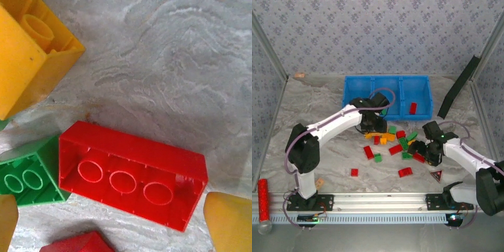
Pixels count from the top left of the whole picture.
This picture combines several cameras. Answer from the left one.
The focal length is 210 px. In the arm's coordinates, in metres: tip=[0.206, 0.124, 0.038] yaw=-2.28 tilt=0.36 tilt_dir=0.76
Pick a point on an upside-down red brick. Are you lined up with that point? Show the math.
Upside-down red brick: at (131, 176)
Where the gripper would land: (116, 193)
Gap right in the image ≈ 0.008 m
Gap up in the image ≈ 0.015 m
Image right, in the arm's axes = (cos(yaw), sin(yaw)) = (cos(-2.28), sin(-2.28)) = (-0.651, -0.759)
Image up, in the arm's axes = (-sin(yaw), cos(yaw)) = (0.759, -0.651)
Move = gap right * image right + gap up * image up = 0.008 * (-0.651, -0.759) + 0.015 * (0.759, -0.651) = (0.006, -0.016) m
Goal = tip + move = (0.206, 0.124) + (0.006, -0.016) = (0.212, 0.108) m
Distance to move = sqrt(0.006^2 + (-0.016)^2) = 0.017 m
Lined up (within 0.02 m)? 0.017 < 0.02, so yes
